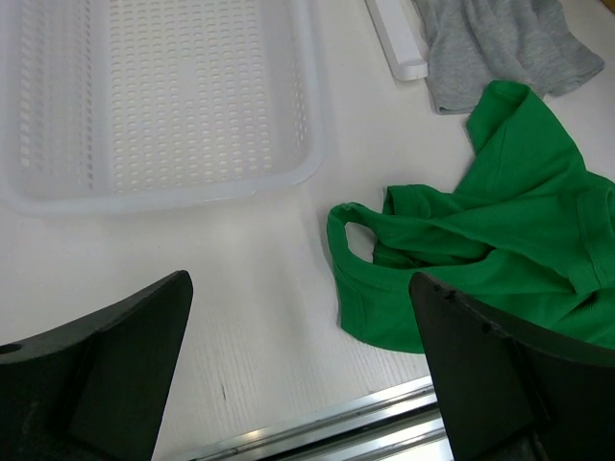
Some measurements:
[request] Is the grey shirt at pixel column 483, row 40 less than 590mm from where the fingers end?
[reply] Yes
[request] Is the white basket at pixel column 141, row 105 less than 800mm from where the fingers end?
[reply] Yes
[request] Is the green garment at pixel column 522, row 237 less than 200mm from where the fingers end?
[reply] No
